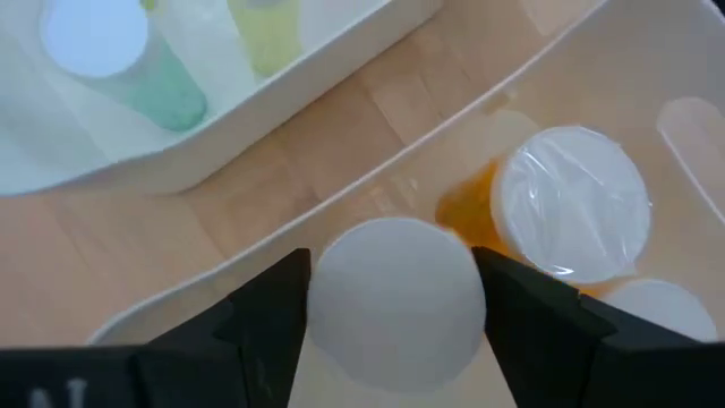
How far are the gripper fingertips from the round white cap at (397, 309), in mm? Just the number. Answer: 22
